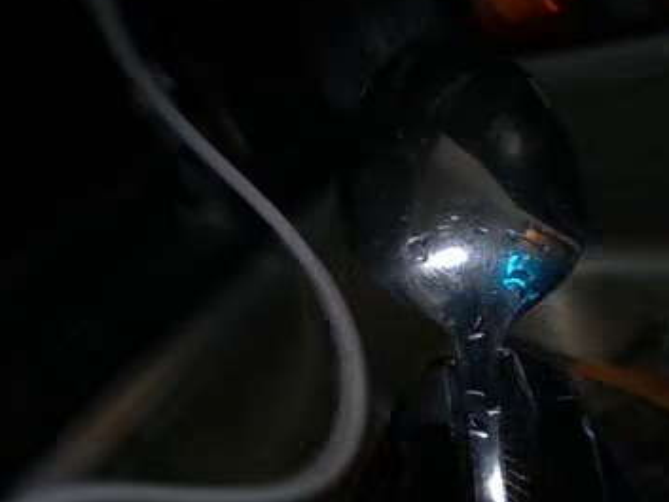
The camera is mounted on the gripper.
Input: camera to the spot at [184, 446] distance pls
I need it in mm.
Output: Around 459 mm
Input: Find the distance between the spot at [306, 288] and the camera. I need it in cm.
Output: Around 54.5 cm
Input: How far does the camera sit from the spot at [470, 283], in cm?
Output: Around 10.7 cm
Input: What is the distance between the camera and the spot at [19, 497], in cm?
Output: Around 37.9 cm
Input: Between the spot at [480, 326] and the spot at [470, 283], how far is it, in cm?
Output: Around 0.7 cm
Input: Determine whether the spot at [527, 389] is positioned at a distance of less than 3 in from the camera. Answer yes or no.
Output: No
